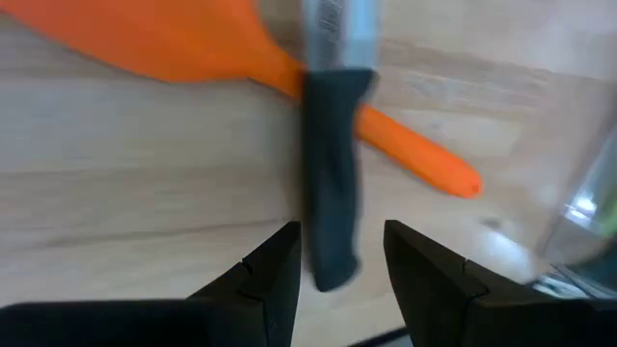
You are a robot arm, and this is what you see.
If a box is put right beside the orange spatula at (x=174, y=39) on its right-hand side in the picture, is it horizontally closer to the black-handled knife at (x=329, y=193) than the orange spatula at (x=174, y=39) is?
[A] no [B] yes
[B]
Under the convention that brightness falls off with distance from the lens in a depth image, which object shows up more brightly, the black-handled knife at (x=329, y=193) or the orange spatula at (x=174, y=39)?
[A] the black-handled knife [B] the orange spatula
[B]
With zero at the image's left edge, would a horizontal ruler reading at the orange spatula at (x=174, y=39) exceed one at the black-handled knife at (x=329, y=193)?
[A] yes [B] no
[B]
